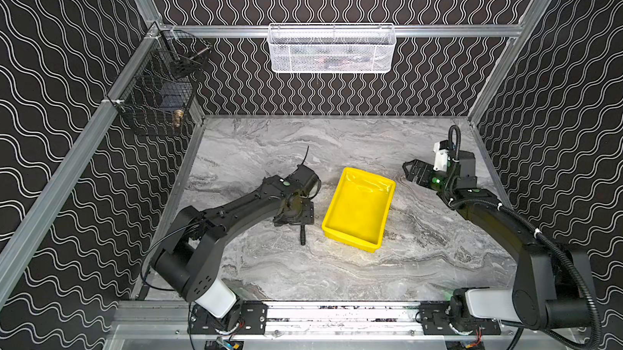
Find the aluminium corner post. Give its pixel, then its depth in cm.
(517, 45), 97.2 cm
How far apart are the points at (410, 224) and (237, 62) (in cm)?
84.3
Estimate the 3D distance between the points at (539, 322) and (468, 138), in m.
0.838
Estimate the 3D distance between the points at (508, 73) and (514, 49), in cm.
10.1
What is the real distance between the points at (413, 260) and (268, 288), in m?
0.436
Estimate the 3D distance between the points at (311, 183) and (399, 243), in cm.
37.1
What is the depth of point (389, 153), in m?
1.115
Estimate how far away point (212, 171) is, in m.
1.061
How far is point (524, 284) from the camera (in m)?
0.459
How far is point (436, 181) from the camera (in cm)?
77.8
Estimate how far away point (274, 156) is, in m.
1.102
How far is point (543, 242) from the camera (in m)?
0.470
